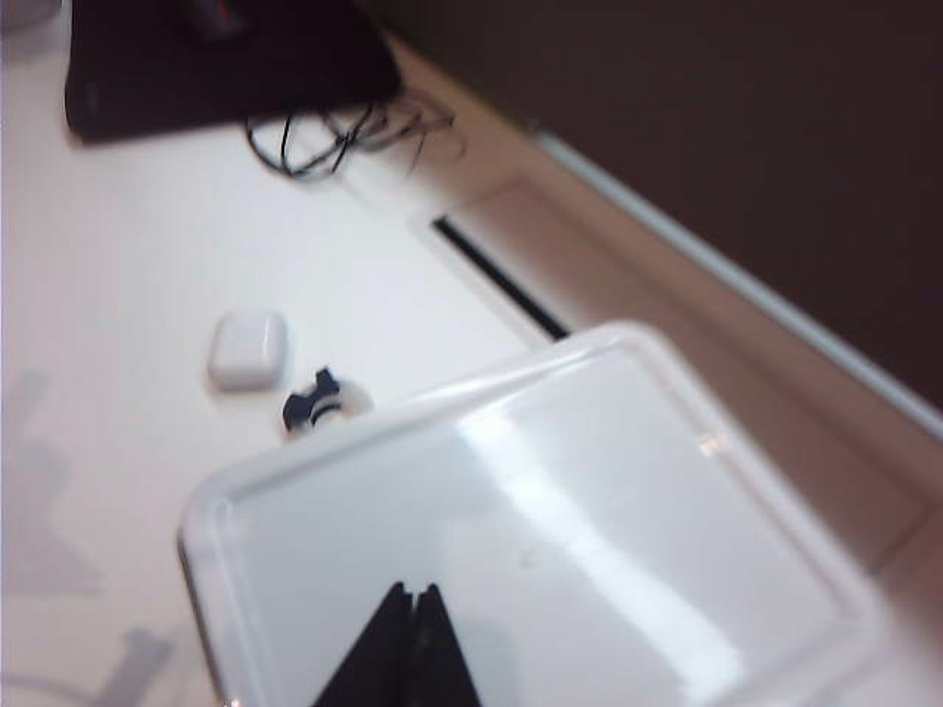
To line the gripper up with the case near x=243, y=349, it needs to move fourteen centimetres to the left.
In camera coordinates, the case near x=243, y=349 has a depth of forty-one centimetres.
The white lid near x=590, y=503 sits eleven centimetres from the gripper's fingertips.
